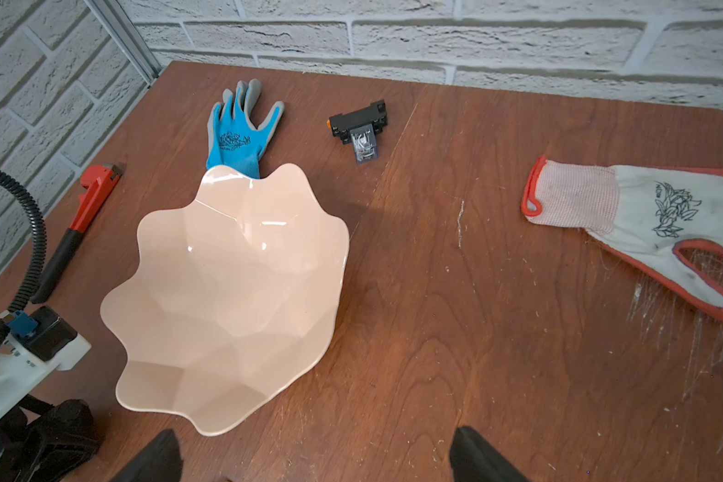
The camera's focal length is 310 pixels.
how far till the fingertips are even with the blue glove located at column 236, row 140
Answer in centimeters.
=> 42.1 cm
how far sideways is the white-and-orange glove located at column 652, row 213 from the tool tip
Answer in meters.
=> Right 0.287 m
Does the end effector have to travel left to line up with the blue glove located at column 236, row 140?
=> Yes
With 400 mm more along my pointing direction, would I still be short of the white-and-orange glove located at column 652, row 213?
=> No
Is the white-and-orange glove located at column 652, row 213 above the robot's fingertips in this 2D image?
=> Yes
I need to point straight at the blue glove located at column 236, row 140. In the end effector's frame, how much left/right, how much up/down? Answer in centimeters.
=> Left 11.0 cm and up 4.0 cm
